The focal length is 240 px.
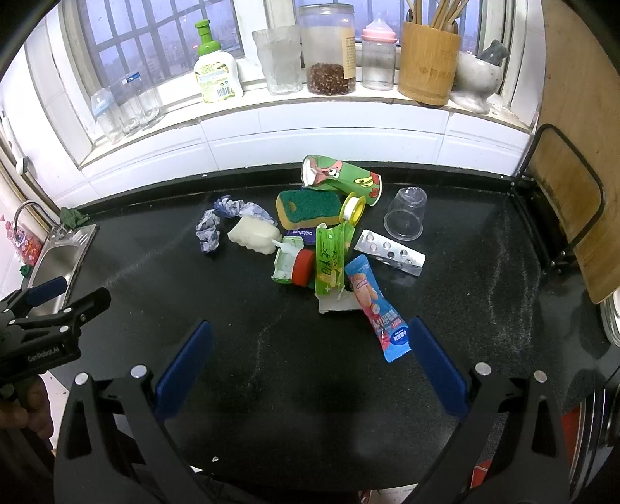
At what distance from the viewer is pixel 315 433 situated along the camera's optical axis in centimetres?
22.9

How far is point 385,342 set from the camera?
276 millimetres

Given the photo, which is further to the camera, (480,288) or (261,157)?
(261,157)

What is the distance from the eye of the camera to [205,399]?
25.6 cm

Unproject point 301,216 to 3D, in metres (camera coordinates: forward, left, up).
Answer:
(0.353, 0.015, 0.056)

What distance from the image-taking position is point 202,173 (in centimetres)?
45.5

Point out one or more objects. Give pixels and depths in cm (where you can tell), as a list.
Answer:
- sponge (310, 207): 36.4 cm
- snack wrapper (378, 308): 28.3 cm
- paper cup (341, 178): 37.3 cm
- clear cup (406, 216)
- green carton (329, 259): 31.3 cm

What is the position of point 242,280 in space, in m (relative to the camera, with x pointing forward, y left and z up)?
(0.355, 0.107, -0.040)

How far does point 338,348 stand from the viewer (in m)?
0.289

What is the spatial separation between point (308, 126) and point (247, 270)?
0.264 meters

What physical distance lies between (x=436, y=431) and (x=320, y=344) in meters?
0.204

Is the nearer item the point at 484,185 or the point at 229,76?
the point at 229,76

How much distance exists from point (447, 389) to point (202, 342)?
104 mm

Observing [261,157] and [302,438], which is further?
[261,157]

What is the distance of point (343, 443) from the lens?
21.9cm

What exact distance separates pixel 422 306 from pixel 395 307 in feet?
0.136

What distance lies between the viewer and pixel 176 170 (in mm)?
443

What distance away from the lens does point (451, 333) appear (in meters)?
0.279
